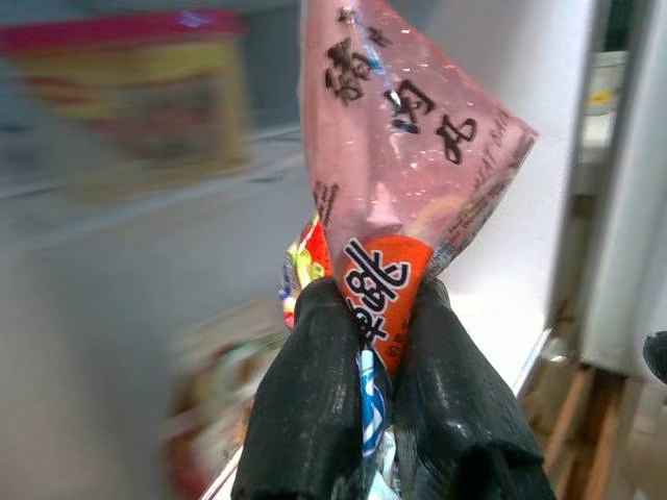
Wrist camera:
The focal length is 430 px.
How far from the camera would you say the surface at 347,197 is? 2.6 inches
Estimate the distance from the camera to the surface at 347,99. 2.6 inches
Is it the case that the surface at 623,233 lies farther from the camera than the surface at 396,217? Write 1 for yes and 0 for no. 1
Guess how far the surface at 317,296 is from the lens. 2.8 inches
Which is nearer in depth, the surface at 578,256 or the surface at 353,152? the surface at 353,152
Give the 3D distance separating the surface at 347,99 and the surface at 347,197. 0.6 inches
